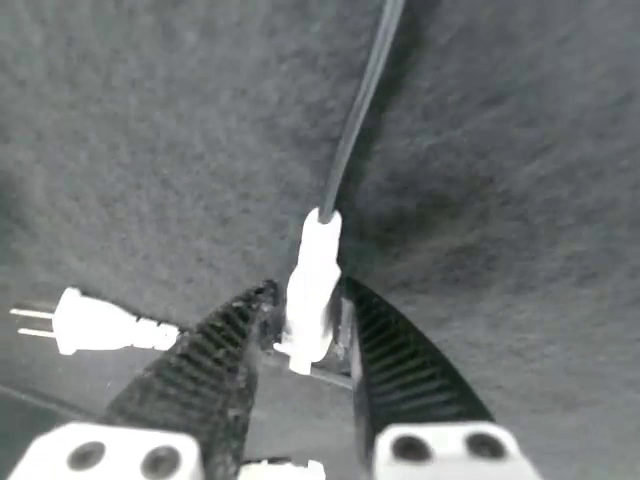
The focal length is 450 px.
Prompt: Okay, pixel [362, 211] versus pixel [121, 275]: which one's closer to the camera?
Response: It's pixel [362, 211].

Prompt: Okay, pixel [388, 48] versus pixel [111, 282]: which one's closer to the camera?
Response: It's pixel [388, 48].

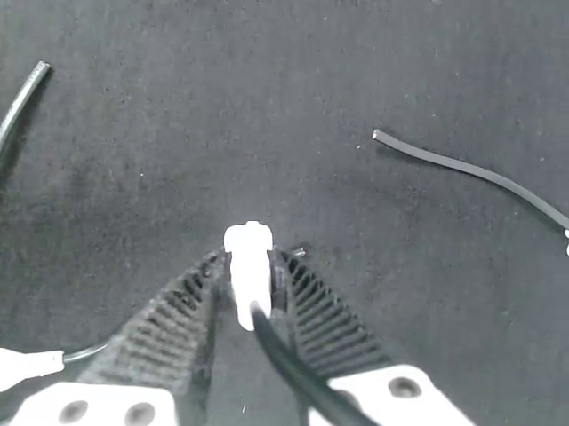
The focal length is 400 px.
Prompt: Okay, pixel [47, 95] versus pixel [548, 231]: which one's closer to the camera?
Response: It's pixel [47, 95].

